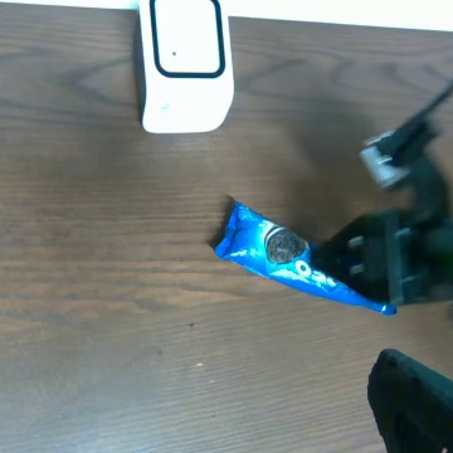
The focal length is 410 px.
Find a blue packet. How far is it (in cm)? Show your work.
Pixel: (261, 244)
Edges: (226, 228), (394, 312)
Size in pixels = sqrt((394 - 226)**2 + (312 - 228)**2) = 188 px
Actual size ~ 16.3 cm
Distance from the camera = focal length * actual size / size in pixels = 410 * 16.3 / 188 = 35.5 cm
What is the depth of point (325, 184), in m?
0.465
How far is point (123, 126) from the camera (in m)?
0.427
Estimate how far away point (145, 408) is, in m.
0.345
